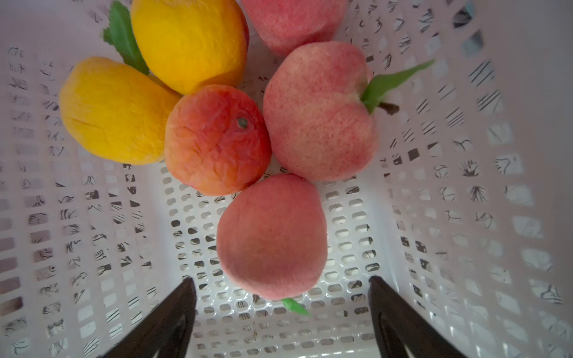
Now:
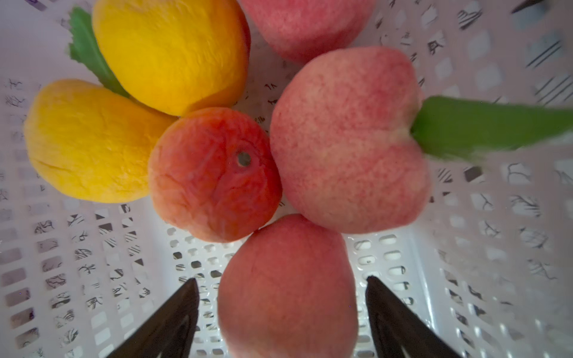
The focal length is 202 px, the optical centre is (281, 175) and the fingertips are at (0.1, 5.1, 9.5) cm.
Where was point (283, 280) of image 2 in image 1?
[270, 207]
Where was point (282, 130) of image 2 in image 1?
[272, 97]
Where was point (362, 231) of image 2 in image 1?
[329, 172]
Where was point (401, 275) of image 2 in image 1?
[366, 232]
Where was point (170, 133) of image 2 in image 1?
[186, 98]
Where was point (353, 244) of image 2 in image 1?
[328, 205]
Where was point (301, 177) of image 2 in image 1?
[285, 131]
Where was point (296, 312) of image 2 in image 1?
[279, 227]
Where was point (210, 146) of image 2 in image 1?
[218, 107]
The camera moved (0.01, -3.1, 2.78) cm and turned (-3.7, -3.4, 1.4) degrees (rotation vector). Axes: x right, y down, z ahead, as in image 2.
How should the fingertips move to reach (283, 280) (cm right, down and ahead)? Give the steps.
In image 1: (270, 207)
Lens distortion: small
With the camera's turn undone = (270, 207) rotated by (3.7, 3.4, -1.4) degrees = (283, 194)
Shift in y = 194 - 280 = -86 px
Pixels from centre = 194 - 175 = 19 px
Depth = (focal length · move down - pixels from centre · move ahead) / shift = (202 · (-3.1) - 19 · 2.78) / (-86) = (-626.2 - 52.82) / (-86) = -679.02 / (-86) = 7.9 cm
Right of the camera ≈ 0.1 cm
Down from the camera ≈ 3.8 cm
Offset = (right, down, depth) - fingertips = (0.1, 3.8, 7.9) - (0.1, 5.1, 9.5) = (0.0, -1.3, -1.6) cm
Would closing now pinch that exact spot? no
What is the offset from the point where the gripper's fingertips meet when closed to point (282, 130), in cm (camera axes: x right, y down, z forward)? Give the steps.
In image 1: (272, 97)
Lens distortion: small, but non-square pixels can throw off triangulation
Depth ≈ 8.3 cm
Right of the camera ≈ 0.0 cm
Down from the camera ≈ -1.7 cm
Offset = (right, down, depth) - fingertips = (0.0, -1.7, 8.3) - (0.1, 5.1, 9.5) = (-0.1, -6.8, -1.2) cm
Would closing now pinch that exact spot? no
